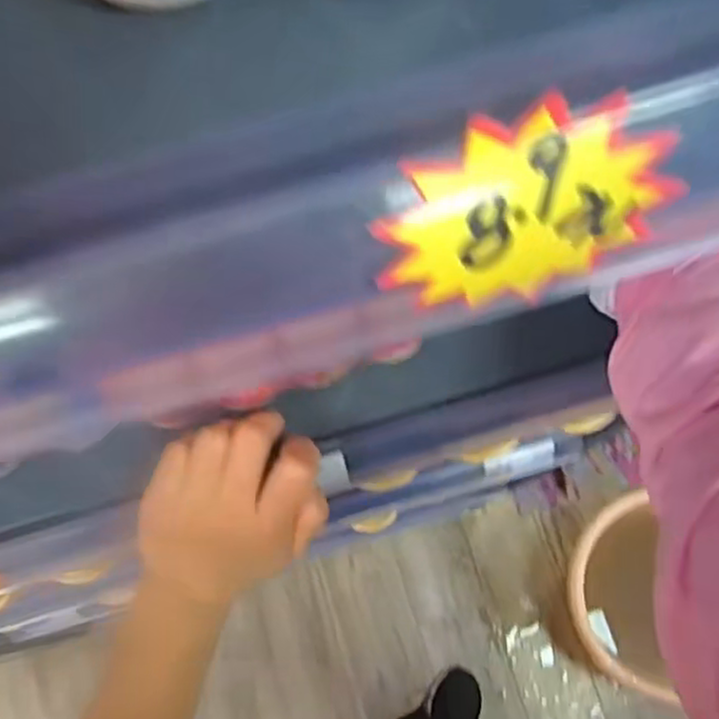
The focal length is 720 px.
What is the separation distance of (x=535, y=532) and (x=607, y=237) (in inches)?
54.39

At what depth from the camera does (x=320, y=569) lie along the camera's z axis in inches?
56.71

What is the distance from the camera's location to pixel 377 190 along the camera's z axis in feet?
0.473

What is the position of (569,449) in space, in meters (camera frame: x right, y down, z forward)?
(0.204, 0.090, 0.707)

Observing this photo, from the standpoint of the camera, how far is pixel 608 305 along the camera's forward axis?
0.376 m

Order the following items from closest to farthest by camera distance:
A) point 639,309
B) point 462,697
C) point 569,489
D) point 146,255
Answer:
point 146,255
point 639,309
point 569,489
point 462,697

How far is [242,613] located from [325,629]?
0.562ft

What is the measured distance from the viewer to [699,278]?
320 millimetres

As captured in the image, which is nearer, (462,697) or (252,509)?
(252,509)

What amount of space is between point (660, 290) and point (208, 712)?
1322 mm

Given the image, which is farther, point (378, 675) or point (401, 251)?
point (378, 675)

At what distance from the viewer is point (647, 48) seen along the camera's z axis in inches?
5.85

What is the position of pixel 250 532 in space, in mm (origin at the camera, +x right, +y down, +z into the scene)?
(-57, 91, 365)

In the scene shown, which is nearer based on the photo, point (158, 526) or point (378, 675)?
point (158, 526)

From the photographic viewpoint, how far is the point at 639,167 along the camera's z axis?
6.07 inches

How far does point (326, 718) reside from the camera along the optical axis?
4.432 ft

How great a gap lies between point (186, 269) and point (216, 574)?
0.871ft

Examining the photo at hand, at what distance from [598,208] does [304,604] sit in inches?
54.17

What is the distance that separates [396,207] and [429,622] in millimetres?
1421

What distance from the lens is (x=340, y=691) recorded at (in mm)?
1377

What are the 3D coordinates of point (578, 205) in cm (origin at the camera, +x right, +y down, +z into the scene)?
(4.5, -3.1, 15.5)

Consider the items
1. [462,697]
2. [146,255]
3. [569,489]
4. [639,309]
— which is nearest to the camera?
[146,255]

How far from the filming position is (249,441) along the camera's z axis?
1.166ft
